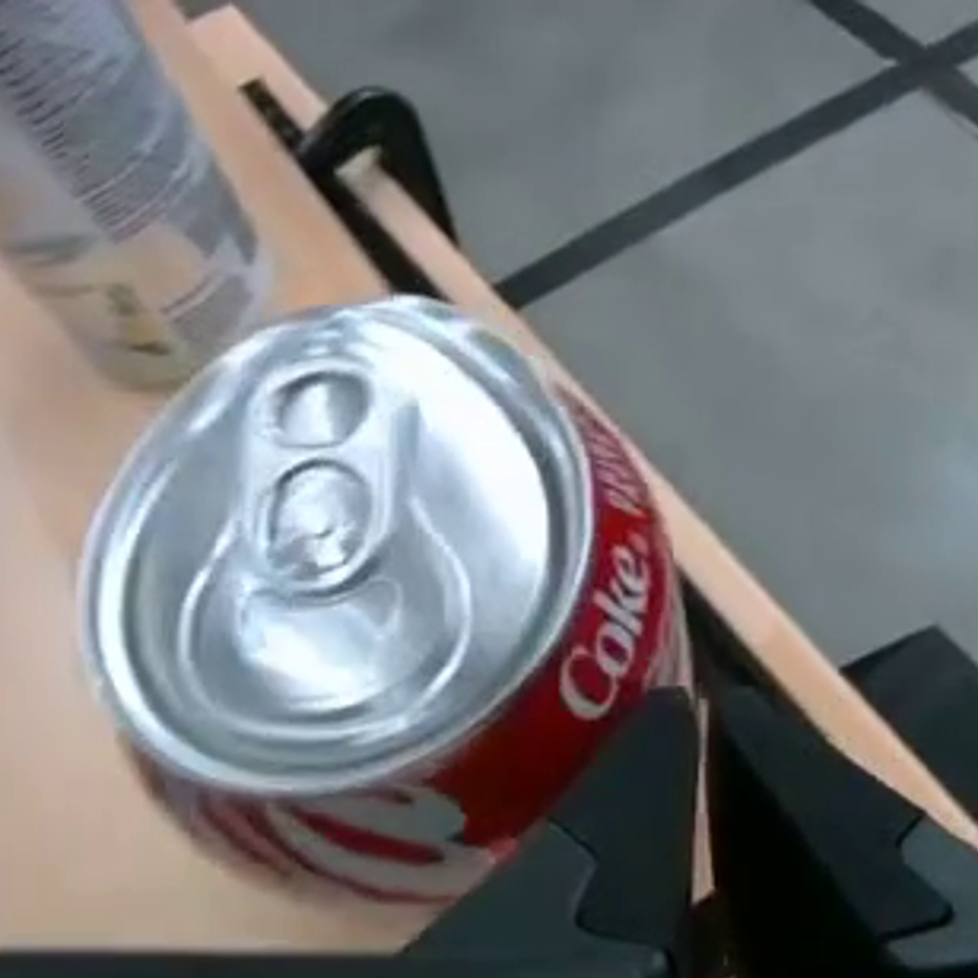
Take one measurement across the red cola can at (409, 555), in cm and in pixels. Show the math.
Physical size ≈ 5.3 cm
Edges: (165, 800), (567, 398)
Apparent size = √((567 - 165)² + (800 - 398)²) = 569 px
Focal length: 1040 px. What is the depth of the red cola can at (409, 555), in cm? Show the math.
Distance from the camera = focal length · physical size / apparent size = 1040 · 5.3 / 569 = 9.7 cm
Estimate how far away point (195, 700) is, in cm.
9.3
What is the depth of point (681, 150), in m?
1.719
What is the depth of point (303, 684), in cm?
9.2
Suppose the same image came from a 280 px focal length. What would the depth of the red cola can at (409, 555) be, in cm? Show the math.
Distance from the camera = focal length · physical size / apparent size = 280 · 5.3 / 569 = 2.6 cm
